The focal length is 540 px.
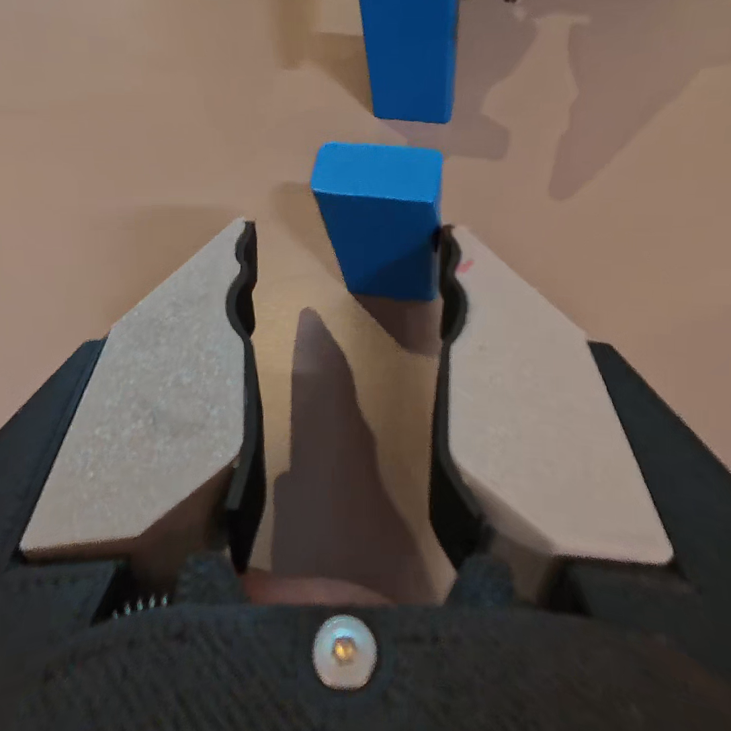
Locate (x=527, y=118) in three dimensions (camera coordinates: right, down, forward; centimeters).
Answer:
(6.0, -9.3, 19.0)

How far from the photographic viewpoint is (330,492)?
163mm

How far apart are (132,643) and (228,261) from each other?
0.238 feet

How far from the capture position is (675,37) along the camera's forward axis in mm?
192

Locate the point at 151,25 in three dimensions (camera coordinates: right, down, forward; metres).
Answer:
(-0.099, -0.158, 0.223)

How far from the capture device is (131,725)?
0.051 m

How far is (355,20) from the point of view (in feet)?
0.693

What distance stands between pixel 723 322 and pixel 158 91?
225 millimetres

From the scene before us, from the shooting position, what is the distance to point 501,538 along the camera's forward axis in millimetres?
72

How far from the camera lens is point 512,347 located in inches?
3.63

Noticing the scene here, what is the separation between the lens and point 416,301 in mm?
175

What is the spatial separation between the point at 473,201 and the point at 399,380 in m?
0.069

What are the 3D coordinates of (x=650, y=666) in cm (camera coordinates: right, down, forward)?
(2.6, 2.6, 5.6)

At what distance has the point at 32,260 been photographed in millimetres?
195

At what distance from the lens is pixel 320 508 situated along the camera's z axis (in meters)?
0.162
